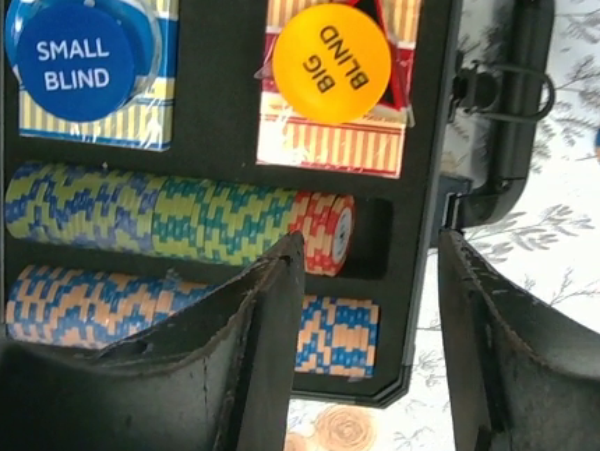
The blue disc at (76, 55) appears at a camera distance of 22.3 cm.
The blue disc at (76, 55) measures 4.9 cm across.
